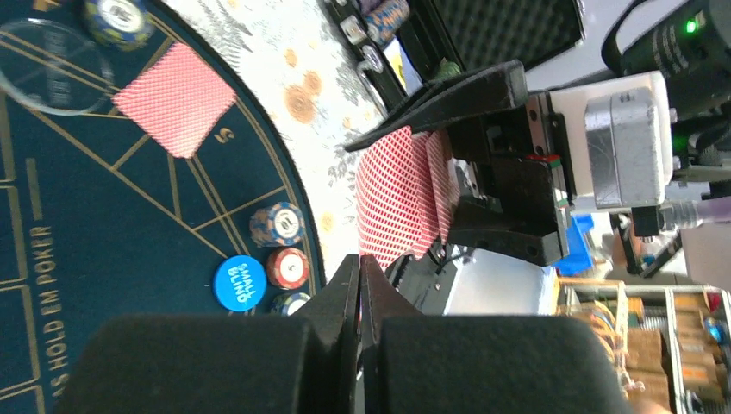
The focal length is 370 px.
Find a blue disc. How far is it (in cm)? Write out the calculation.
Pixel: (240, 279)
Edges: (213, 283), (265, 283)
Size in the image = 265 - 213 = 52 px
Physical size ≈ 4.8 cm
Distance from the camera = focal length · physical size / size in the image = 370 · 4.8 / 52 = 34.2 cm
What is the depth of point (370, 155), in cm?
19.5
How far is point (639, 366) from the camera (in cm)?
334.4
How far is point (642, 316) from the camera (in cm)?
368.0
